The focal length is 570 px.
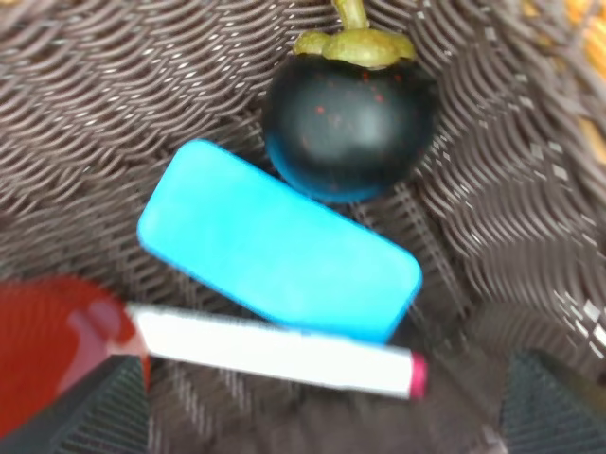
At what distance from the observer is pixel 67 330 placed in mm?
196

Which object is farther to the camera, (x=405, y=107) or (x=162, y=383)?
(x=162, y=383)

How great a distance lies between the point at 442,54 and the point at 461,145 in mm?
34

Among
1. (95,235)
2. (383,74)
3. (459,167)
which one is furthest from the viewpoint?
(95,235)

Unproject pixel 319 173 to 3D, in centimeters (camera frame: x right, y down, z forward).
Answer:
(0.6, -1.8, 19.7)

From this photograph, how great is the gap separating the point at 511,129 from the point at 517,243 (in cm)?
4.4

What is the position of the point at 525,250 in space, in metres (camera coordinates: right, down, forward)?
(0.078, 0.009, 0.201)

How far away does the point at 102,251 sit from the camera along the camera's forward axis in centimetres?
25.4

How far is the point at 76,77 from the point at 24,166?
0.056 meters

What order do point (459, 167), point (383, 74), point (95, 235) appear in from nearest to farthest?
1. point (383, 74)
2. point (459, 167)
3. point (95, 235)

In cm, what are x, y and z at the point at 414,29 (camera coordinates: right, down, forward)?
(3.9, -6.8, 20.2)

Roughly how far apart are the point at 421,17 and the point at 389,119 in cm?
4.0

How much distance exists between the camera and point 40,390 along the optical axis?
0.582 feet

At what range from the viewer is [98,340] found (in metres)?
0.202

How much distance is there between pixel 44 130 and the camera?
22.1 centimetres

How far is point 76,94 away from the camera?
0.685ft

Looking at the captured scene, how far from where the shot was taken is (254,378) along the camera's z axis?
248mm

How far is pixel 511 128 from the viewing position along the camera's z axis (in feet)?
0.599

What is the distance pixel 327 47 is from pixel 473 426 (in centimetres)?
13.0

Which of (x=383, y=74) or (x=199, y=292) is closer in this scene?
(x=383, y=74)

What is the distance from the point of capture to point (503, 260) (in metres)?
0.217

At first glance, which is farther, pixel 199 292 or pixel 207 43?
pixel 199 292

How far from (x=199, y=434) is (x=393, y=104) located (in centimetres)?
15.6
